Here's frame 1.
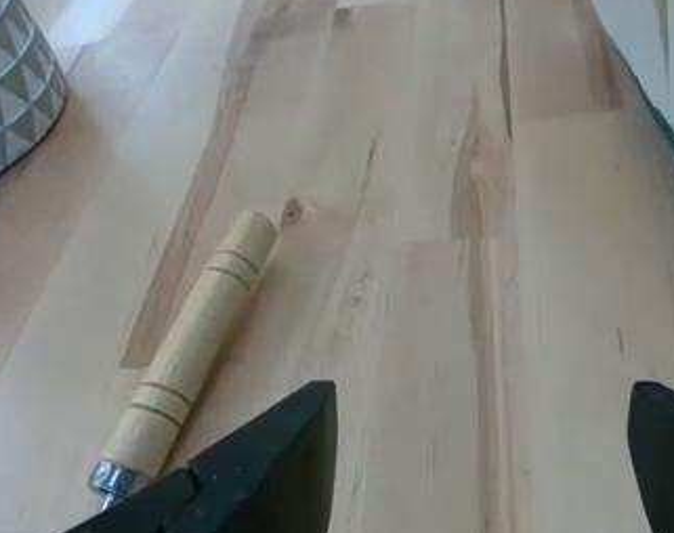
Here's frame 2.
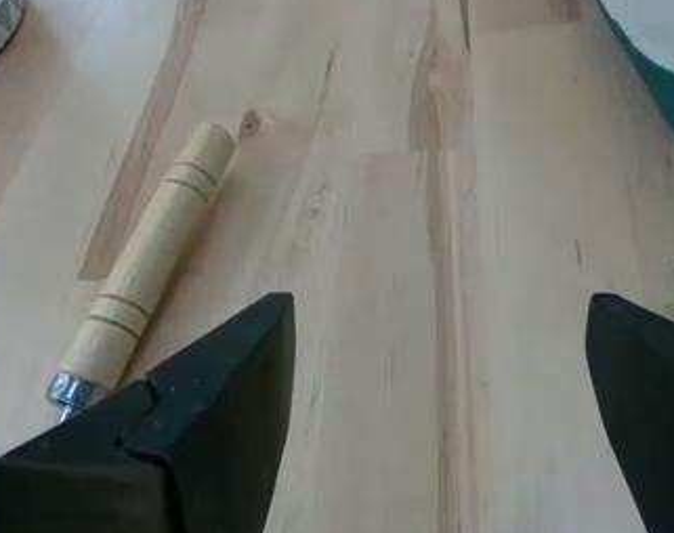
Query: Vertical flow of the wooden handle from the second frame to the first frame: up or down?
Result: down
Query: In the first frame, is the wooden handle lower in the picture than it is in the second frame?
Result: yes
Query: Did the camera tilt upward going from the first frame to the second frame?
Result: no
